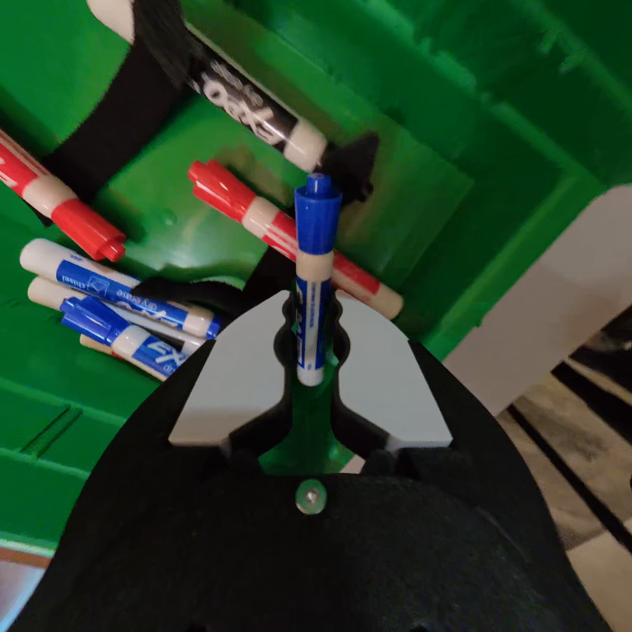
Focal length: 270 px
Prompt: how far the spot at pixel (x=125, y=375) from the spot at pixel (x=435, y=374)
Use mm.
Response: 170 mm

Prompt: i need the depth for the spot at pixel (x=125, y=375)
Use mm.
Response: 159 mm

Prompt: Let me know the depth of the spot at pixel (x=428, y=324). Use mm.
Response: 124 mm

Prompt: I need to know which is nearer the camera, the spot at pixel (x=16, y=472) or the spot at pixel (x=435, y=374).
Response: The spot at pixel (x=435, y=374)

Prompt: What is the distance between the camera and the spot at pixel (x=86, y=317), in mm?
Response: 131 mm

Prompt: How far back from the lens is the spot at pixel (x=106, y=37), in mm?
Response: 109 mm

